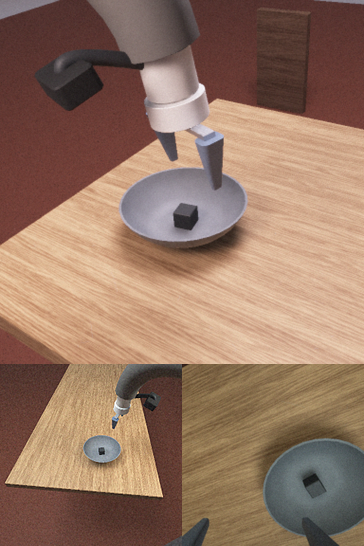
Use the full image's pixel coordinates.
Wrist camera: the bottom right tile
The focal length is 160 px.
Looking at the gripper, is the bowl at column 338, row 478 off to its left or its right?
Right
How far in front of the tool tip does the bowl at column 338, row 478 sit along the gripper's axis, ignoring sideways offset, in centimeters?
11.9 cm
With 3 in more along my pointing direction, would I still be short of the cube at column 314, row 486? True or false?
True
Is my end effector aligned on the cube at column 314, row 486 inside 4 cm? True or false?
False
